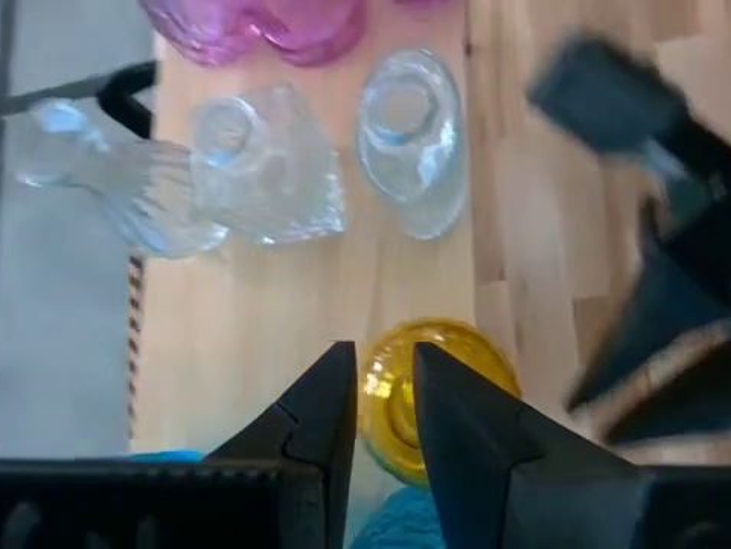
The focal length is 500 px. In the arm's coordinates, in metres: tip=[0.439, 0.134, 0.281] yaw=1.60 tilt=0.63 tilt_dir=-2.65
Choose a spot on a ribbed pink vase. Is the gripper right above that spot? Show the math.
Ribbed pink vase: pixel (314, 29)
Spot straight below the gripper: (458, 374)
Error right in the image ≈ -0.065 m
Error up in the image ≈ 0.184 m
Image right, in the arm's axes = (cos(yaw), sin(yaw)) = (cos(1.60), sin(1.60)) = (-0.029, 1.000)
Image up, in the arm's axes = (-sin(yaw), cos(yaw)) = (-1.000, -0.029)
Move = error right × image right + error up × image up = -0.065 × (-0.029, 1.000) + 0.184 × (-1.000, -0.029) = (-0.182, -0.070) m
New position = tip + move = (0.439, 0.134) + (-0.182, -0.070) = (0.257, 0.064) m
Length of the move = √((-0.182)² + (-0.070)²) = 0.195 m
Lined up (within 0.02 m)? 0.195 ≥ 0.02, so no
